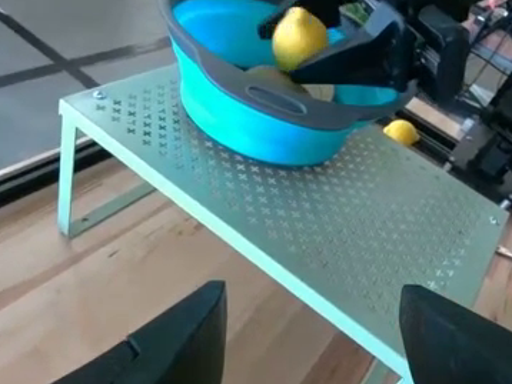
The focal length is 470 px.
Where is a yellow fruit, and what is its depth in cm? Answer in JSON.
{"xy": [299, 36], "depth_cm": 33.1}
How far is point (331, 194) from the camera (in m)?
0.356
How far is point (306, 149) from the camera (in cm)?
32.9
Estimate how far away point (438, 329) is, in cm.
8.4
